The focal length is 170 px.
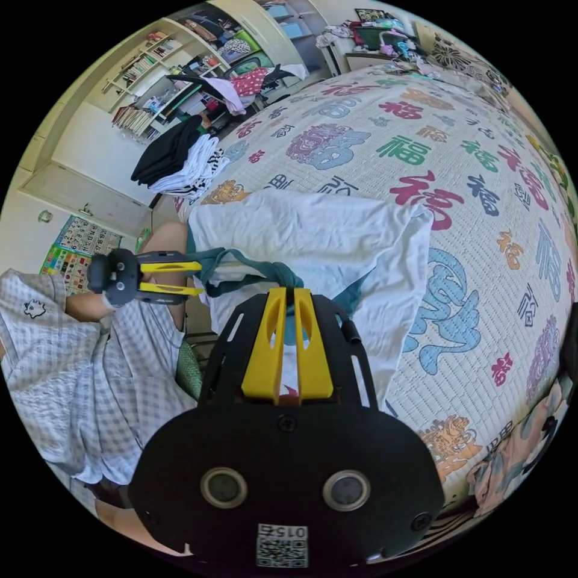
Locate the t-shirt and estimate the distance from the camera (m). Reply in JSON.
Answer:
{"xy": [313, 234], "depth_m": 0.246}

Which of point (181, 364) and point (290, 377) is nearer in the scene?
point (290, 377)

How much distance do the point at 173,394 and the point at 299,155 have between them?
0.568 metres

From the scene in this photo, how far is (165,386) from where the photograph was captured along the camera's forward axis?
0.260m

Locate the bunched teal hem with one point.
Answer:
(265, 270)

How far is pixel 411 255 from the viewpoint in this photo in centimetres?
18.6

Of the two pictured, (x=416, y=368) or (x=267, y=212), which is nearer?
(x=416, y=368)

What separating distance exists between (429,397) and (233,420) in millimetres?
238

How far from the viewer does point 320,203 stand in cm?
24.9

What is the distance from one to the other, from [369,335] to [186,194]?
1.966 feet

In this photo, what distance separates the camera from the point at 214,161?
396 millimetres

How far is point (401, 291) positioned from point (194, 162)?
0.586 meters

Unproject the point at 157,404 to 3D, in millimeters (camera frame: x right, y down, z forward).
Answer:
(-250, 205, 216)

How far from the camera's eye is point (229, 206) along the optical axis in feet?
1.099

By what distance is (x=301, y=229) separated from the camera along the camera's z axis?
0.840 ft

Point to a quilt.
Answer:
(481, 241)

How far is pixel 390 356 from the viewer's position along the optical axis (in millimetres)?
180

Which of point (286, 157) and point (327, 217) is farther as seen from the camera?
point (286, 157)

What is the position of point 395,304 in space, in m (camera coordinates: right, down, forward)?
(0.129, 0.013, 0.188)

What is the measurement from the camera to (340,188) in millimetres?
244
